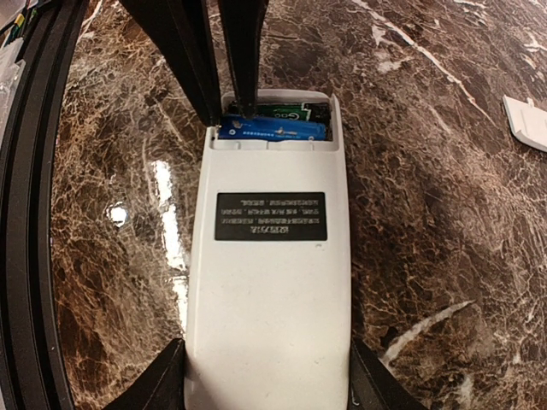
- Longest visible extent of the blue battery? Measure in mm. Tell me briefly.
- Roughly 41 millimeters at its longest.
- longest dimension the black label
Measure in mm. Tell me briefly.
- It's 36 millimeters long.
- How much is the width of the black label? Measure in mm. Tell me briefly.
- 16 millimeters wide.
